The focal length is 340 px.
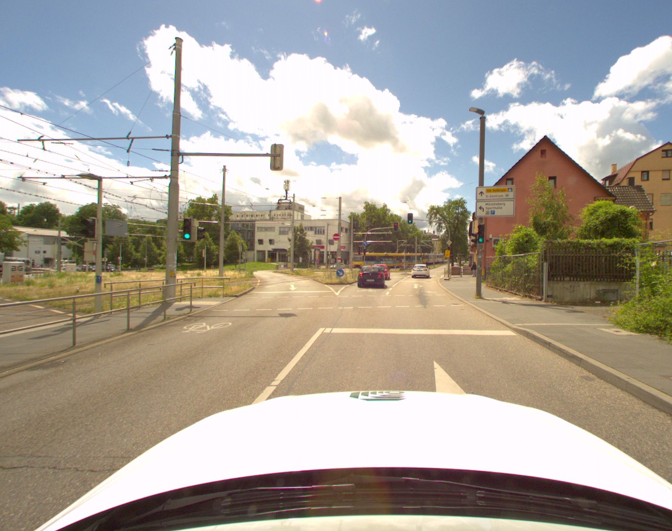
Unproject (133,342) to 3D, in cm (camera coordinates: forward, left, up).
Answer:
(714, 393, -150)

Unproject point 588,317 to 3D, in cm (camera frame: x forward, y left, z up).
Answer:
(842, -691, -141)

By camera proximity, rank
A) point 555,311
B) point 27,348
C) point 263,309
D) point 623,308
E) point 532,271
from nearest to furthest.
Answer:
point 27,348 < point 623,308 < point 555,311 < point 263,309 < point 532,271

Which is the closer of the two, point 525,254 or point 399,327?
point 399,327

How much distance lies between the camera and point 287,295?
649 inches

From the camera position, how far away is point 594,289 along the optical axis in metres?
11.8

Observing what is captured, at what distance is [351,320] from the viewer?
29.9 ft

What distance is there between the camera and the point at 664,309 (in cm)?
575

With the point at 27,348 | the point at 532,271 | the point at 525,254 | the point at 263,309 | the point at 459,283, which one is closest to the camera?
the point at 27,348

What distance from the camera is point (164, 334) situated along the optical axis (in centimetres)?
787

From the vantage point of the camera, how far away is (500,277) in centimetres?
1839

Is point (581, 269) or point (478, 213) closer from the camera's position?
point (581, 269)

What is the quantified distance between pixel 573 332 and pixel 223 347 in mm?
7043

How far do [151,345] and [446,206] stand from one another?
57.7 m

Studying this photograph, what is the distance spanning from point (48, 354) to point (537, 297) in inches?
572

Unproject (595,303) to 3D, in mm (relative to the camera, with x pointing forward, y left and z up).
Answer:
(11616, -9802, -1408)

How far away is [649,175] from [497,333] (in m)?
49.1

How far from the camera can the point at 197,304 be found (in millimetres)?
13158

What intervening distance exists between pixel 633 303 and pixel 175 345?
984 cm

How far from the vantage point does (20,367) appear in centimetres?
555

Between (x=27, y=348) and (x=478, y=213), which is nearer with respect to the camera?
(x=27, y=348)

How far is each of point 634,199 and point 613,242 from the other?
21.9 m

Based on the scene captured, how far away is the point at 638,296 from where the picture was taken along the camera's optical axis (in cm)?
713
